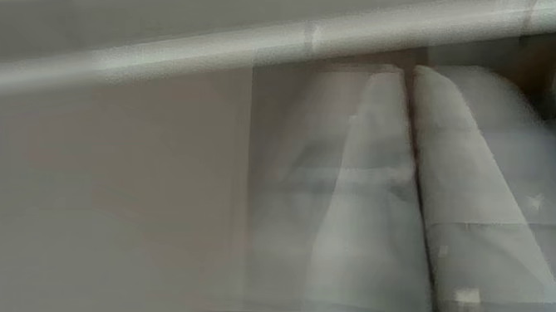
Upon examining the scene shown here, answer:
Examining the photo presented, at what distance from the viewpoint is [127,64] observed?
307 mm

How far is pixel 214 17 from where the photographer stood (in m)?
0.298

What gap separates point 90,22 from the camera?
0.316 metres

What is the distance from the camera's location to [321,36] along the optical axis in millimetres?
278

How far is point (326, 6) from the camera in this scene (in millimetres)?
284

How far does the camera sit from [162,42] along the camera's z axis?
0.984 feet

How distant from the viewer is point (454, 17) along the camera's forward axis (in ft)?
0.870

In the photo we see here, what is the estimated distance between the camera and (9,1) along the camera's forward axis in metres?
0.334
